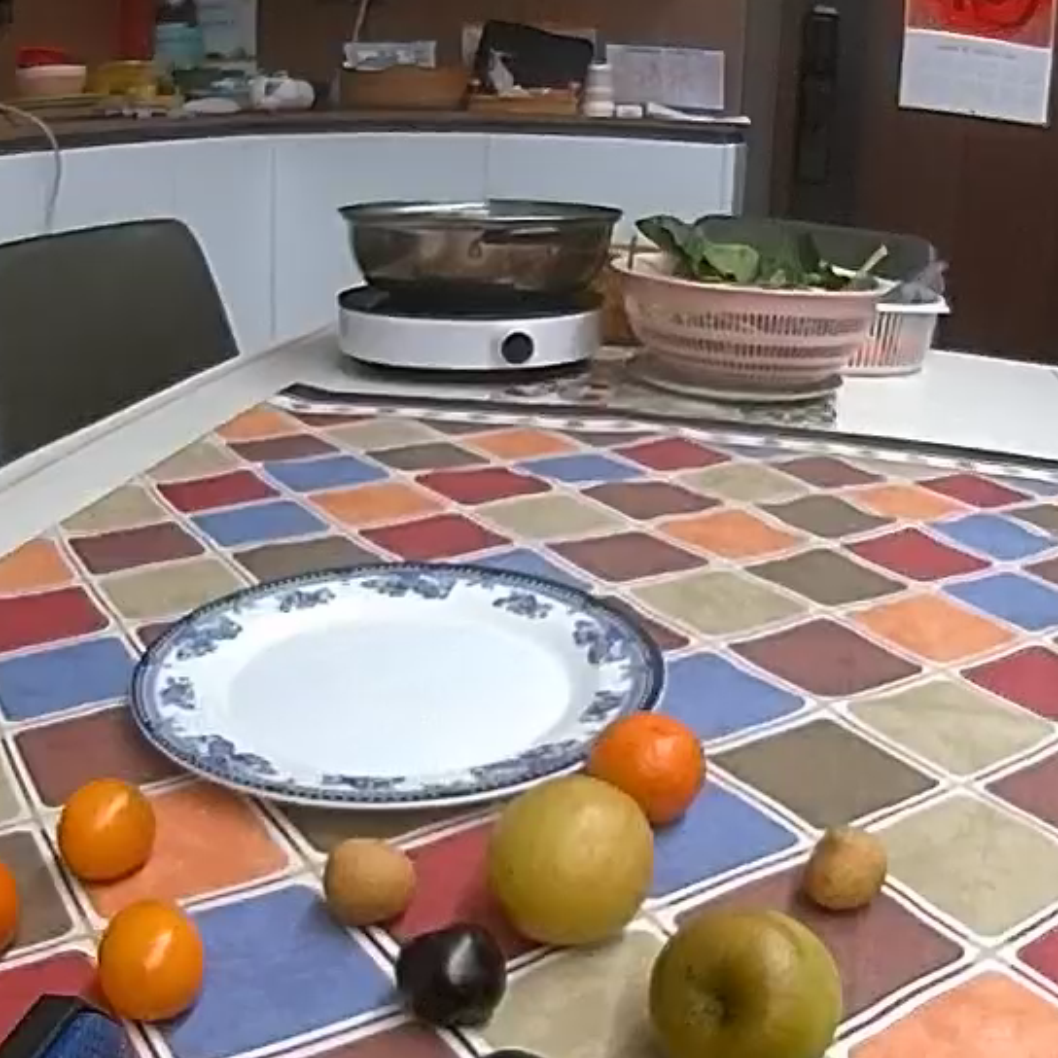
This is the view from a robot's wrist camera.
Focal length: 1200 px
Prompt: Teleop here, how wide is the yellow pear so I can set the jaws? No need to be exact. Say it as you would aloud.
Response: Five centimetres

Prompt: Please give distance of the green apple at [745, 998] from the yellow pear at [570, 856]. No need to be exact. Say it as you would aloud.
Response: Seven centimetres

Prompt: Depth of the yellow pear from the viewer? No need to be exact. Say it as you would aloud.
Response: Thirty-three centimetres

